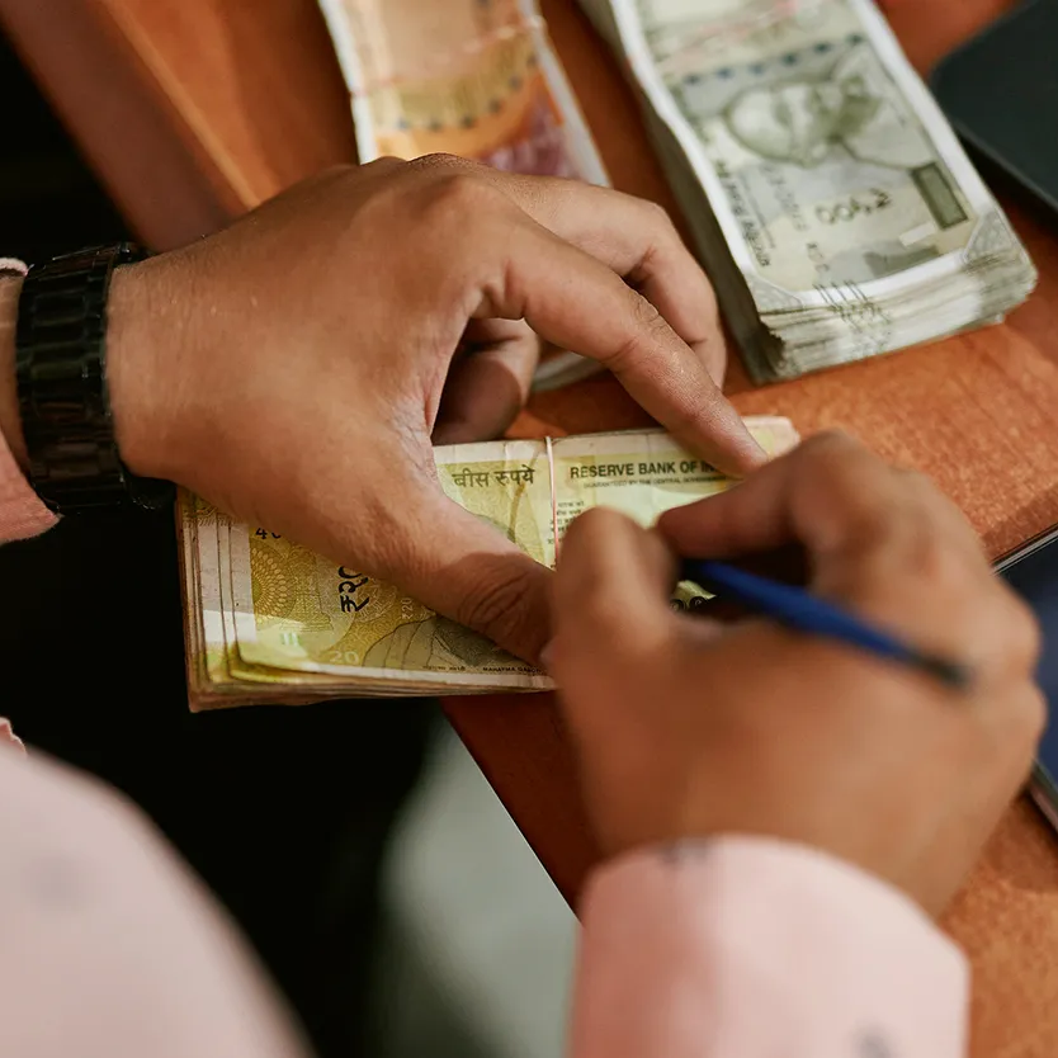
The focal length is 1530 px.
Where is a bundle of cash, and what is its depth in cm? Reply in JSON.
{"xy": [379, 627], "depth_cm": 32.8}
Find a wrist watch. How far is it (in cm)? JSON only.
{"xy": [74, 385], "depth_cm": 32.3}
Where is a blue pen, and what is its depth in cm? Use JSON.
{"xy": [815, 617], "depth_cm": 25.5}
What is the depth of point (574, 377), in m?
0.362
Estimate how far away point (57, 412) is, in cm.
32.3
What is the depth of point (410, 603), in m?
0.329
